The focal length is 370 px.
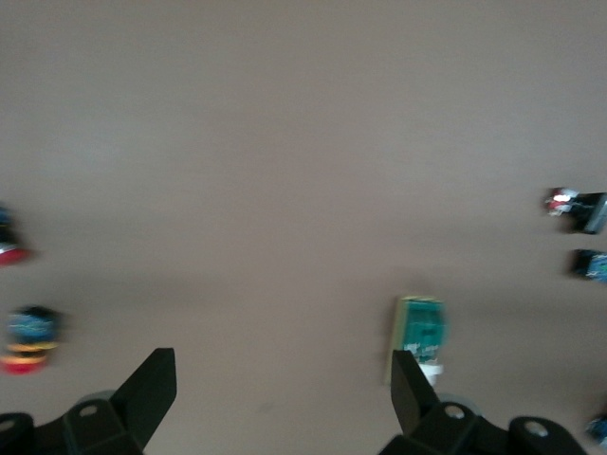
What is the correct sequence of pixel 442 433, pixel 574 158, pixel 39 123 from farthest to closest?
pixel 574 158 → pixel 39 123 → pixel 442 433

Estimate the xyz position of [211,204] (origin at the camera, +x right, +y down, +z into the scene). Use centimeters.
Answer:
(-11.6, -3.3, 44.8)

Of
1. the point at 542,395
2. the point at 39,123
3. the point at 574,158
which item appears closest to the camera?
the point at 39,123

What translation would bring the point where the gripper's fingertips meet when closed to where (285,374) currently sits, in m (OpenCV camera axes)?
(-0.017, 0.125, 0.316)

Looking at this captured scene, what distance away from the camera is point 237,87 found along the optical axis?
43.1cm

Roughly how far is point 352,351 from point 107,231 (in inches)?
13.48

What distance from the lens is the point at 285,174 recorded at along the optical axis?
1.467ft

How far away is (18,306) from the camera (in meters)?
0.45

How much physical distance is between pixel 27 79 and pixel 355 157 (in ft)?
1.28

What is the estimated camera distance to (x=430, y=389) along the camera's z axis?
0.387 ft

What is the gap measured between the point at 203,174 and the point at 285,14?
0.687ft

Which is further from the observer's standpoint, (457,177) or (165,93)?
(457,177)

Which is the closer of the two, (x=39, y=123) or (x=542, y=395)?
(x=39, y=123)

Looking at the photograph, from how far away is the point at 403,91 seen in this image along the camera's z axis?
44.1cm

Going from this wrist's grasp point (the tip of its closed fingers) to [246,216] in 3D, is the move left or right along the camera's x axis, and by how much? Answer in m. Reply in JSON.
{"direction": "left", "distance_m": 0.064}

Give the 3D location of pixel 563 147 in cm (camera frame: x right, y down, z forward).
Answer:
(32.4, -10.6, 45.8)

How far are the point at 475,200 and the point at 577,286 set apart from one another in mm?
185

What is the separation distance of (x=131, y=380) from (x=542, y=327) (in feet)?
1.73

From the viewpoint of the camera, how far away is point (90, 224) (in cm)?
44.4

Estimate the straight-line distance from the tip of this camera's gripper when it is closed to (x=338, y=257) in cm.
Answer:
30.5

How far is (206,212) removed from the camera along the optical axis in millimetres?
449

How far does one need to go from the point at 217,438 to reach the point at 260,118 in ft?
1.38

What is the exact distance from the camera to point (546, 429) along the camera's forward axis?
0.09 metres

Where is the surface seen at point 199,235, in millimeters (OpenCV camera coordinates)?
(-131, 5, 452)

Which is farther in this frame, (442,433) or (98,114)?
(98,114)

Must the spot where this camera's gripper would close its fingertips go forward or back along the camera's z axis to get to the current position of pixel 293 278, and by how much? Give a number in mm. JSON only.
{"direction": "forward", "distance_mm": 300}

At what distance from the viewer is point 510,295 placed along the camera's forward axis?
48.0 cm
